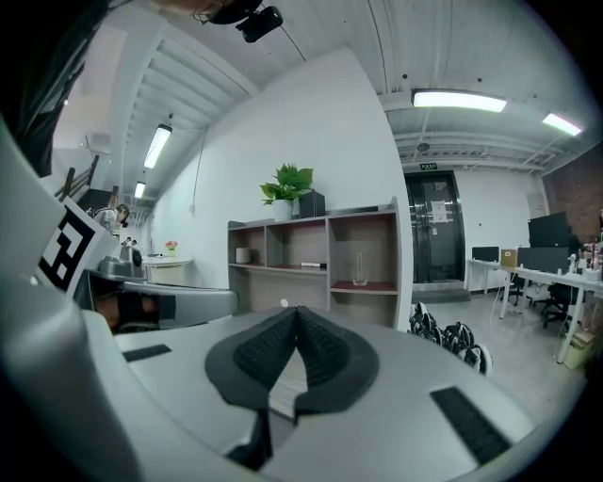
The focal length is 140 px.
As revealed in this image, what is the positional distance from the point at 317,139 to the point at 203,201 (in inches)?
50.51

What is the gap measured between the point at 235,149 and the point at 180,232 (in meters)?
1.420

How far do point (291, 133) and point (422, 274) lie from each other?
3.522 metres

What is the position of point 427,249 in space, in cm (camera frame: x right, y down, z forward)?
(275.5, 27.4, 244.8)

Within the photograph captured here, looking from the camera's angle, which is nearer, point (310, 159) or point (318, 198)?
point (318, 198)

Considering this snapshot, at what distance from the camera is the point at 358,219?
0.541 m

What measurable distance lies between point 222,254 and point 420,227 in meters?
3.620

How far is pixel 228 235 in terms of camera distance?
0.814 meters

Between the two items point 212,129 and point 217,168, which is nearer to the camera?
point 217,168

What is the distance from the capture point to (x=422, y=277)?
2458 mm

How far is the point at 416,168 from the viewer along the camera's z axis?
94.34 inches

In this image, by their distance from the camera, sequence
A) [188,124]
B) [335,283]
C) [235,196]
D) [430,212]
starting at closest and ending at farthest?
[335,283] → [235,196] → [188,124] → [430,212]

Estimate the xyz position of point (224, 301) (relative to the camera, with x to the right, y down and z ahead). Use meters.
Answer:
(-0.074, 0.064, 0.123)

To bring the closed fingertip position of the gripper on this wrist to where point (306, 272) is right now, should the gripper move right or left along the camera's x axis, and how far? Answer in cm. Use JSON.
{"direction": "right", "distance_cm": 3.5}

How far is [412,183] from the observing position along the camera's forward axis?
264.8cm

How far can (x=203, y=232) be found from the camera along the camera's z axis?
1.273m

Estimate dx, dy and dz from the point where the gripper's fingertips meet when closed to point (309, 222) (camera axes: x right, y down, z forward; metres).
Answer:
(0.050, -0.117, 0.508)

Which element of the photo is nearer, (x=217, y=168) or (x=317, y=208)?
(x=317, y=208)

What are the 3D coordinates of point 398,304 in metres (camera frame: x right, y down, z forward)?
(0.334, 0.229, 0.399)

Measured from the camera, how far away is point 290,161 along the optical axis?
794 millimetres

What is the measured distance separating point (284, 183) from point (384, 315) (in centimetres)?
74.5

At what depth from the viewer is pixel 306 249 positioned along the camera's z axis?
0.720m

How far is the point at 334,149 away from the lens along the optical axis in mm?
666

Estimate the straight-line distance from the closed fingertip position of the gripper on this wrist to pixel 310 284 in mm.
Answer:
623

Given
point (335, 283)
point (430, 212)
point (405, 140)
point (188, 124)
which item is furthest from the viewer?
point (430, 212)

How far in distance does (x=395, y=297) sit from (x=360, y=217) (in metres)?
0.322

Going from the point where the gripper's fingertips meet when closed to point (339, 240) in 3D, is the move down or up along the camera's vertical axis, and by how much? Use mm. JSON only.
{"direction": "up", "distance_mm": 38}
